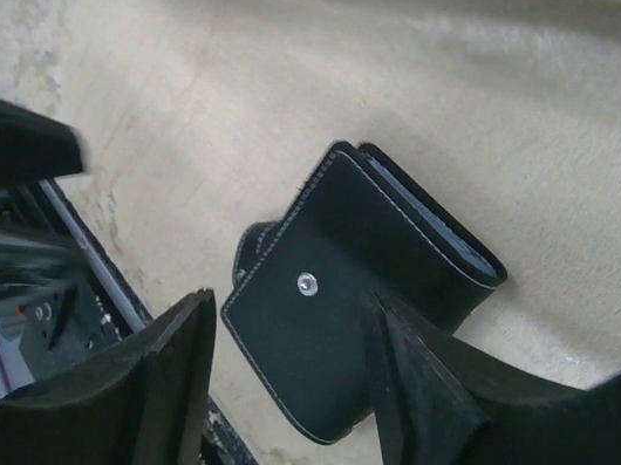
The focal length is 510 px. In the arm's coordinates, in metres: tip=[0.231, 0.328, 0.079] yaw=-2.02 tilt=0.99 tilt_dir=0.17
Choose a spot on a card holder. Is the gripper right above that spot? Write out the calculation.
Card holder: at (364, 237)
Going straight down, the gripper lands at: (368, 259)
Gap right in the picture ≈ -0.002 m
Gap up in the picture ≈ 0.008 m
Picture right, in the arm's axes = (cos(yaw), sin(yaw)) = (cos(-2.02), sin(-2.02)) = (-0.434, -0.901)
Picture up, in the arm's axes = (-sin(yaw), cos(yaw)) = (0.901, -0.434)
Move = gap right × picture right + gap up × picture up = -0.002 × (-0.434, -0.901) + 0.008 × (0.901, -0.434) = (0.008, -0.002) m
New position = tip + move = (0.231, 0.328) + (0.008, -0.002) = (0.239, 0.326) m
Distance to move = √(0.008² + (-0.002)²) = 0.008 m
Lined up (within 0.02 m)? 0.008 < 0.02, so yes
